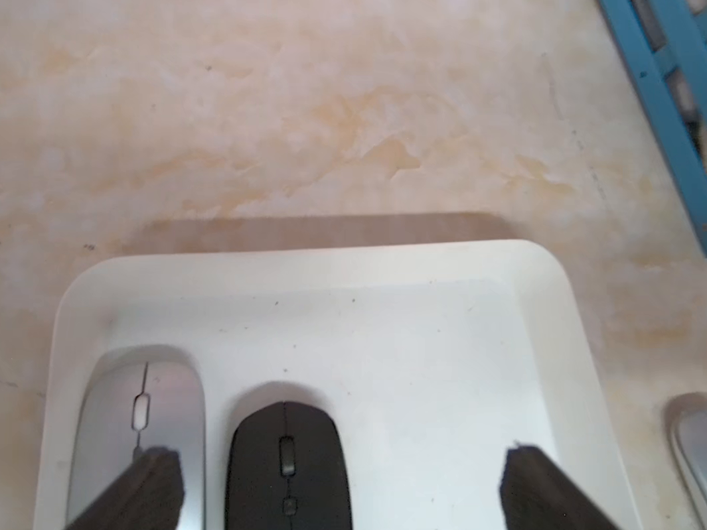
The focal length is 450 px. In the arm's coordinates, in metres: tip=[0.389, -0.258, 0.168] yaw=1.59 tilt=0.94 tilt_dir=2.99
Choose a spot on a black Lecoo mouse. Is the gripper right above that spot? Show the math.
Black Lecoo mouse: at (286, 517)
Going straight down, the gripper lands at: (274, 462)
Error right in the picture ≈ 0.006 m
Error up in the picture ≈ -0.020 m
Picture right, in the arm's axes = (cos(yaw), sin(yaw)) = (cos(1.59), sin(1.59)) = (-0.019, 1.000)
Picture up, in the arm's axes = (-sin(yaw), cos(yaw)) = (-1.000, -0.019)
Move = error right · picture right + error up · picture up = 0.006 · (-0.019, 1.000) + (-0.020) · (-1.000, -0.019) = (0.020, 0.006) m
Target = tip + move = (0.389, -0.258) + (0.020, 0.006) = (0.409, -0.252) m
Distance to move = √(0.020² + 0.006²) = 0.021 m
Lined up (within 0.02 m)? 0.021 ≥ 0.02, so no
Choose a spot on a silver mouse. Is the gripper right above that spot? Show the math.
Silver mouse: at (142, 414)
Going straight down, the gripper lands at: (274, 462)
Error right in the picture ≈ -0.063 m
Error up in the picture ≈ 0.019 m
Picture right, in the arm's axes = (cos(yaw), sin(yaw)) = (cos(1.59), sin(1.59)) = (-0.019, 1.000)
Picture up, in the arm's axes = (-sin(yaw), cos(yaw)) = (-1.000, -0.019)
Move = error right · picture right + error up · picture up = -0.063 · (-0.019, 1.000) + 0.019 · (-1.000, -0.019) = (-0.018, -0.063) m
Target = tip + move = (0.389, -0.258) + (-0.018, -0.063) = (0.371, -0.321) m
Distance to move = √((-0.018)² + (-0.063)²) = 0.066 m
Lined up (within 0.02 m)? 0.066 ≥ 0.02, so no
